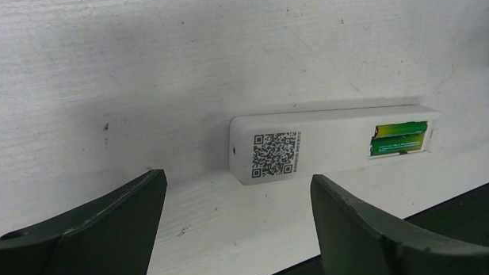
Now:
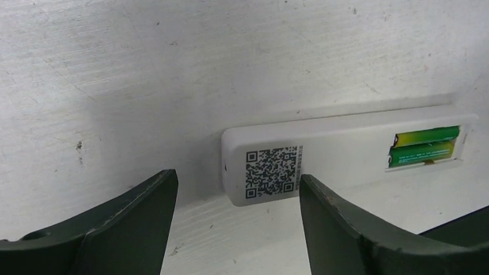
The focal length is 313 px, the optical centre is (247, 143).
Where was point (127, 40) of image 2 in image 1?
[156, 35]
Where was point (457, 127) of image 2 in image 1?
[425, 123]
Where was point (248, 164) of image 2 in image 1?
[255, 146]
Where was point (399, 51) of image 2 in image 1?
[378, 57]
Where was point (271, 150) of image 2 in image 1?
[275, 135]
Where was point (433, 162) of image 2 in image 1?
[406, 152]
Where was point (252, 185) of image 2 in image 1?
[257, 166]
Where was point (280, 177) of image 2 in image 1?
[282, 160]
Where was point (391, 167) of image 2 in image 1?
[372, 155]
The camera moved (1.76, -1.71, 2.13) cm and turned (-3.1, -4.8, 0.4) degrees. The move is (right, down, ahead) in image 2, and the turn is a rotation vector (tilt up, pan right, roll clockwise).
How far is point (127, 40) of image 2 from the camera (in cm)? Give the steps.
In image 1: (156, 35)
Lens distortion: small
With the camera's turn undone = (156, 35) rotated by (3.1, 4.8, -0.4) degrees = (181, 19)
Disparity in x = 181 − 127 = 54 px
Pixels from centre = 181 − 247 = -66 px
Depth = (focal length × move right − pixels from centre × move ahead) / disparity = (313 × 1.76 − (-66) × 2.13) / 54 = (550.88 − (-140.58)) / 54 = 691.46 / 54 = 12.8 cm
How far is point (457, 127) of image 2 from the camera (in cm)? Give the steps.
In image 1: (425, 123)
Lens distortion: small
With the camera's turn undone = (425, 123) rotated by (3.1, 4.8, -0.4) degrees = (462, 103)
Disparity in y = 103 − 127 = -24 px
Pixels from centre = 103 − 143 = -40 px
Depth = (focal length × move down − pixels from centre × move ahead) / disparity = (313 × (-1.71) − (-40) × 2.13) / (-24) = (-535.23 − (-85.2)) / (-24) = -450.03 / (-24) = 18.8 cm
